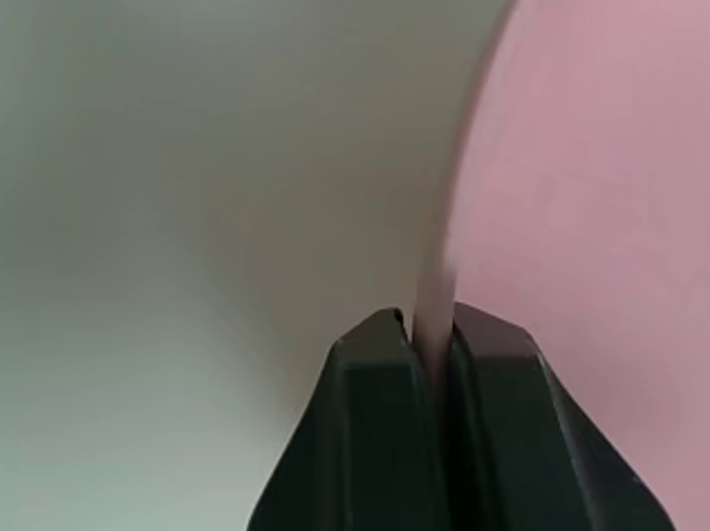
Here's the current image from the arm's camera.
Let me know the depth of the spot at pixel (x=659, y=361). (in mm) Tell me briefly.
About 128 mm.
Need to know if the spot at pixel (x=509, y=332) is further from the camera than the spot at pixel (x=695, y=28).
no
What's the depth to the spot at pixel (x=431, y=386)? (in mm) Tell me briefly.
About 83 mm from the camera.
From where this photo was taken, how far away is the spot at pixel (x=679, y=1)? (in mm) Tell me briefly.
The spot at pixel (x=679, y=1) sits about 130 mm away.
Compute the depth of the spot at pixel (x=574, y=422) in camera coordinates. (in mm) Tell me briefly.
Approximately 75 mm.
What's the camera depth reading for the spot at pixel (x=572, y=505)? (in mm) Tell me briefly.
67 mm from the camera.
